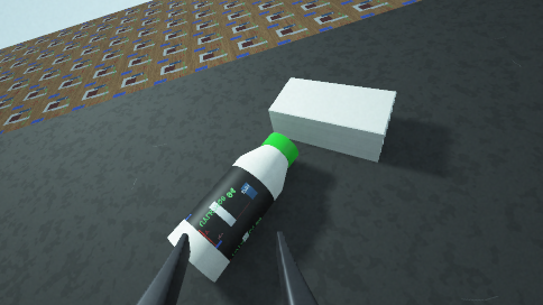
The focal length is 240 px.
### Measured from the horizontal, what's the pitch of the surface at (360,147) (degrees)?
90

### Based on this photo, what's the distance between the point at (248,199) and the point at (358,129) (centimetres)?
10.0

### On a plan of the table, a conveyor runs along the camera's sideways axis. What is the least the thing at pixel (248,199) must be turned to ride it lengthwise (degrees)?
54

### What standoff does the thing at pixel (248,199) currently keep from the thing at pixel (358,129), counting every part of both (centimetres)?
2.2

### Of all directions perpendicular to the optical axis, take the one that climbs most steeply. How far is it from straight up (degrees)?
51

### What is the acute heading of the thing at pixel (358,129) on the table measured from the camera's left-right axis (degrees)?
27

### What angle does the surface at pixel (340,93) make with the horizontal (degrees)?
0

